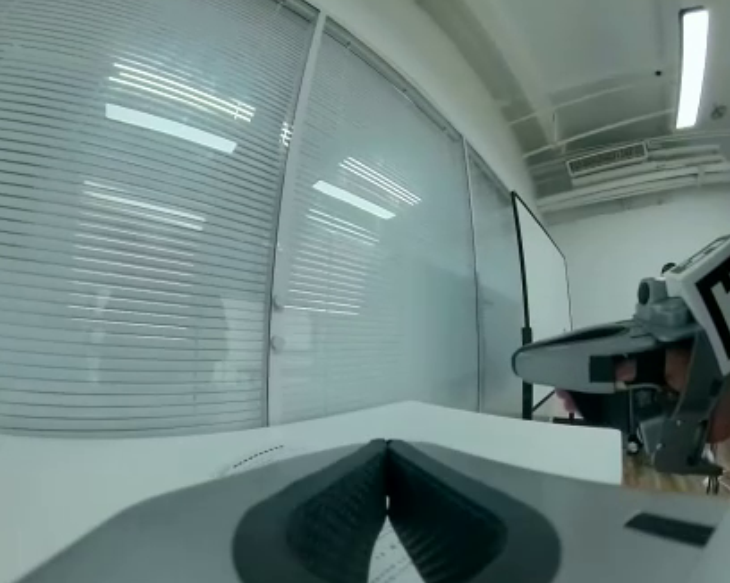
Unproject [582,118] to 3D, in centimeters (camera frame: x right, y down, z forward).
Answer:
(219.7, -181.7, 203.3)

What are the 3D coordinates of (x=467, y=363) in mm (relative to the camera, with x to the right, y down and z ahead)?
(488, 344, 1199)

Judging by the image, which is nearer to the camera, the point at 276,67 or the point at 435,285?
the point at 276,67

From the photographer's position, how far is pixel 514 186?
2.156 meters

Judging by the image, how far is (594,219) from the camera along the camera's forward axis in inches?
97.82

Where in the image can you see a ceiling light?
(693, 68)

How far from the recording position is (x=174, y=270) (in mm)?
483

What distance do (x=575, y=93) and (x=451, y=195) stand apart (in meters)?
2.114

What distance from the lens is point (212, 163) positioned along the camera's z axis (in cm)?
55.3

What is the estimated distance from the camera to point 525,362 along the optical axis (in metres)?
0.186

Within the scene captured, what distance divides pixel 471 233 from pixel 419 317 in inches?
27.25

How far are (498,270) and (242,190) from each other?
1.507 meters

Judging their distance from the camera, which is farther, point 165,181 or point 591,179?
point 591,179

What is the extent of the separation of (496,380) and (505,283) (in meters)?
0.642

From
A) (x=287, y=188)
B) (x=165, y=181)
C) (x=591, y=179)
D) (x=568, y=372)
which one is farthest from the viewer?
(x=591, y=179)

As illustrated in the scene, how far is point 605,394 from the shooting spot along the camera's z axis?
16.0 cm

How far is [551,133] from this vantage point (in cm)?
228.4

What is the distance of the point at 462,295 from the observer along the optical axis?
1.232 m
